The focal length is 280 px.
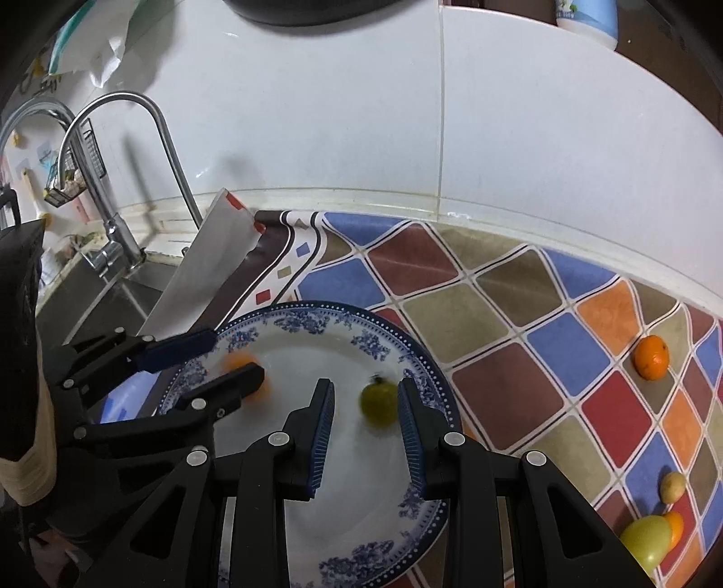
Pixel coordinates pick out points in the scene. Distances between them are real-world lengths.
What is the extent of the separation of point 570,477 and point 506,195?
0.774ft

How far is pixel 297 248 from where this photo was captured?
302 mm

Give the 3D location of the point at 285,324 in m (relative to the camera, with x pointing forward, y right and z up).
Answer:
(0.219, -0.065, -0.011)

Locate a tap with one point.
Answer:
[135, 97]

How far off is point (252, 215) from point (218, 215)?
0.049 m

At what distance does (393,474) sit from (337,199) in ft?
0.846

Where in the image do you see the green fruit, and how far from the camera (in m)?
(379, 403), 0.167 m

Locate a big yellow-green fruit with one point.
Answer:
[644, 541]

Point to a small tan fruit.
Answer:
(673, 486)

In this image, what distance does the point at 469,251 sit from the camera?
0.785 ft

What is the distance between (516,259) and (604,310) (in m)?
0.112

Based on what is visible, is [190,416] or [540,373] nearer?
[190,416]

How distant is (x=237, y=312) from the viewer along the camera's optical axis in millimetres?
247

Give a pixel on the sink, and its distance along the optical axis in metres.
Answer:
[135,281], 0.348 metres

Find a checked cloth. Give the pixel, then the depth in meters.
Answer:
[488, 281], 0.242 meters

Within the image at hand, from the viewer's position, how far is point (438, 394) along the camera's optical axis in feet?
0.546

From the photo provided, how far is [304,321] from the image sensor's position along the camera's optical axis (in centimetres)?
21.9

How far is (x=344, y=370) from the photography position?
0.193 meters

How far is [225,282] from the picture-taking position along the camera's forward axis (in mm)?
278

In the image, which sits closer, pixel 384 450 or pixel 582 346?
pixel 384 450

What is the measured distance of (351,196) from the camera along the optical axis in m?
0.272

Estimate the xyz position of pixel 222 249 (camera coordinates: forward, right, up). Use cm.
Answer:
(26.3, -15.2, 6.5)

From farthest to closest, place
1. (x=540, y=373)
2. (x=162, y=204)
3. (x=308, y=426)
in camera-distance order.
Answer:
(x=162, y=204) > (x=540, y=373) > (x=308, y=426)
